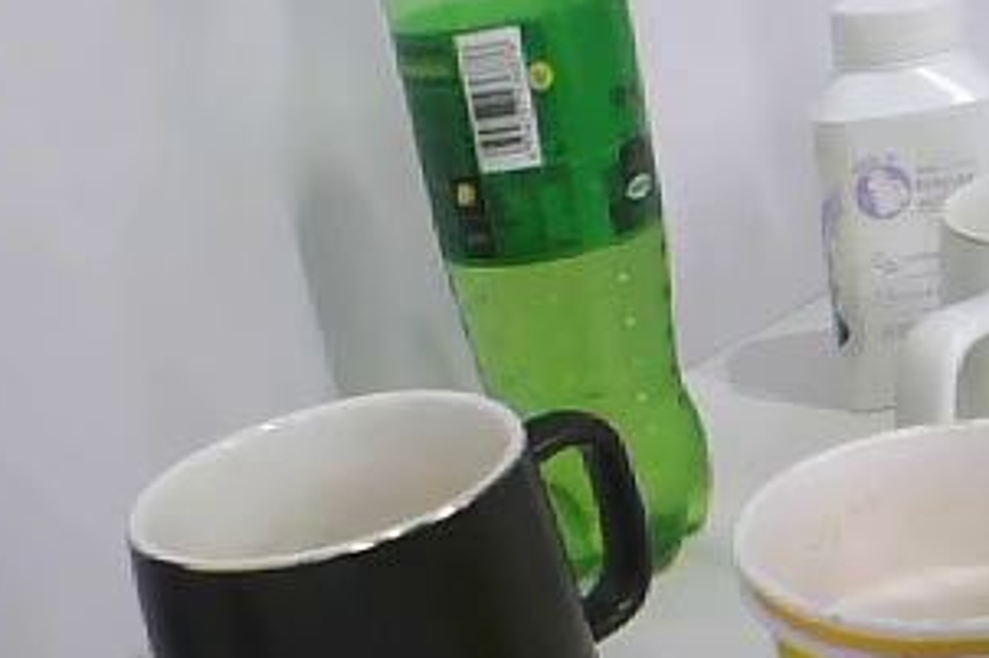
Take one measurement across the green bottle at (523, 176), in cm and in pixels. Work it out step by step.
Real span ≈ 5.8 cm
Edge pixels: (430, 193), (653, 154)
Span in pixels = √((653 − 430)² + (193 − 154)²) = 226 px
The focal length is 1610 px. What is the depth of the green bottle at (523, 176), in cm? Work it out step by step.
Distance from the camera = focal length × real span ÷ span in pixels = 1610 × 5.8 ÷ 226 = 41.3 cm
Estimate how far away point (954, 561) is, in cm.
29.1
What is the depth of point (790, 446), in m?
0.514
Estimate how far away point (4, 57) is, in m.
0.415
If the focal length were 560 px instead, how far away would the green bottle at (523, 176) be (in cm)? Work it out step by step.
Distance from the camera = focal length × real span ÷ span in pixels = 560 × 5.8 ÷ 226 = 14.4 cm
